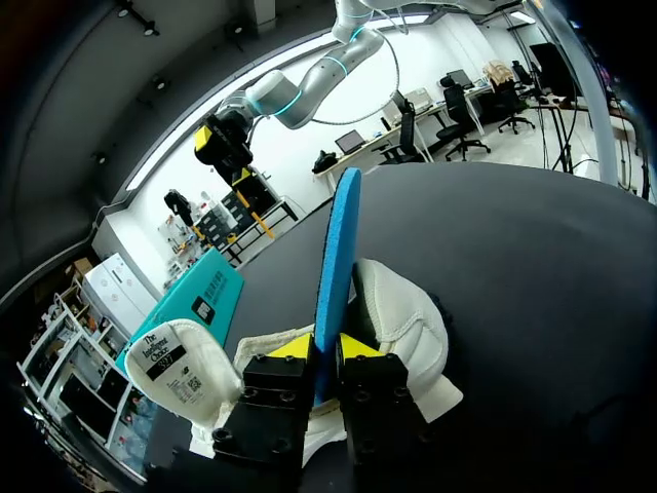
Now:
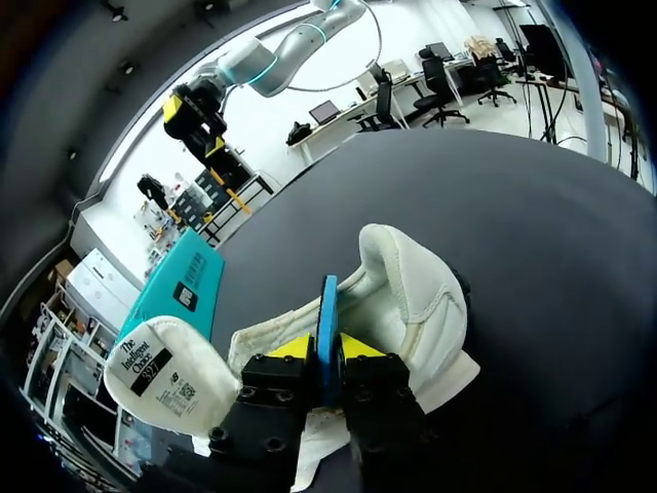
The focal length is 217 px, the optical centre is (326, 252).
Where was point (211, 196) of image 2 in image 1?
[236, 218]
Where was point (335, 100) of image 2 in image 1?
[360, 130]
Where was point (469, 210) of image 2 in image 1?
[472, 243]
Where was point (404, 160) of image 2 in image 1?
[419, 194]
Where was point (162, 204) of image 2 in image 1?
[187, 221]
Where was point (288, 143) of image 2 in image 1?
[314, 171]
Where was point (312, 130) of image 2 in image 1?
[337, 160]
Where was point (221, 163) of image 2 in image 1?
[247, 189]
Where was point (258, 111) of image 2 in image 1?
[285, 137]
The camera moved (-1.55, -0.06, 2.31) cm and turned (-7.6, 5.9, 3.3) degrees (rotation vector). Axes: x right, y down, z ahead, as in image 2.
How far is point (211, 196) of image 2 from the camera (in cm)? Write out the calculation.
Match in image 1: (236, 218)
Lens distortion: too large to triangulate
Depth ≈ 243.0 cm
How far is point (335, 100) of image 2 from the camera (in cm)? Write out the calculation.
Match in image 1: (360, 130)
Lens distortion: too large to triangulate
Depth ≈ 259.5 cm
